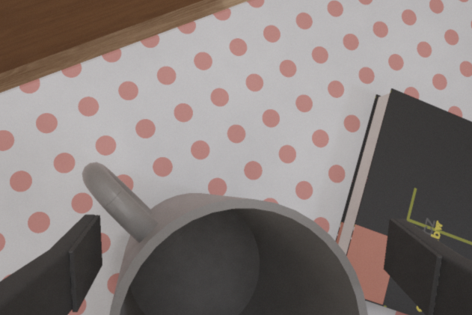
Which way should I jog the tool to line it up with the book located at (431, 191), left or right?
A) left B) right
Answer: B
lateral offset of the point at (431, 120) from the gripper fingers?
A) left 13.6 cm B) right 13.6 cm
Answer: B
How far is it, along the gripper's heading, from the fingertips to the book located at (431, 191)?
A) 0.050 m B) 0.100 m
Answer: B
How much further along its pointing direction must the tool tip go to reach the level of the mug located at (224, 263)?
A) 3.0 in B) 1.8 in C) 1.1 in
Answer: A
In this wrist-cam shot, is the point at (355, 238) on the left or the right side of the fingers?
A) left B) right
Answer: B
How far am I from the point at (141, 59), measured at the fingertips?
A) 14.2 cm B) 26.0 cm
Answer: A
